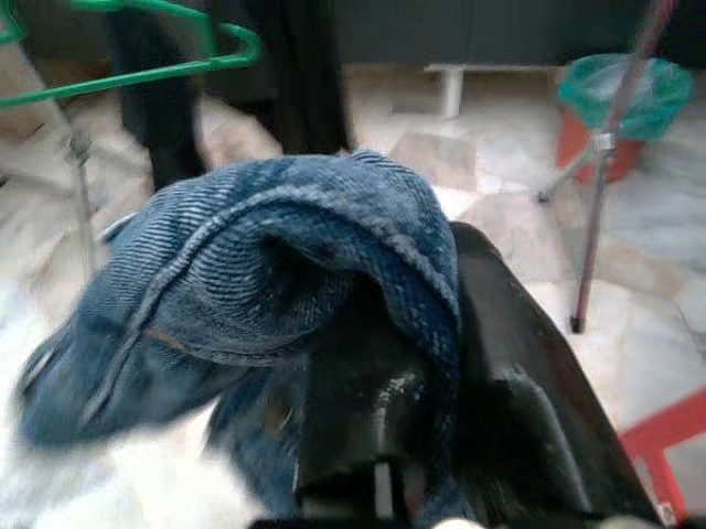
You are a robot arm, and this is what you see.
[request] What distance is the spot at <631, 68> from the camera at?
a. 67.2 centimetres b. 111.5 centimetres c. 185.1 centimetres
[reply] a.
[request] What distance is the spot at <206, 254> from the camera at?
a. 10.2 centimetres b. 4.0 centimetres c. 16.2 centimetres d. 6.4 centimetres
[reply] d.
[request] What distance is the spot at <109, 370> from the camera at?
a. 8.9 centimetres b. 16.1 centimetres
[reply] a.
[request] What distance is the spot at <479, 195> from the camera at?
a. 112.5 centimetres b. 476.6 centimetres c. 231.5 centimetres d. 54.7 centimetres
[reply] a.
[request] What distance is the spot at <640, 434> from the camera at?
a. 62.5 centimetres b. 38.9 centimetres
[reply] a.
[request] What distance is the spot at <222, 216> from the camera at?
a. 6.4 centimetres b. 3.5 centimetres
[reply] a.
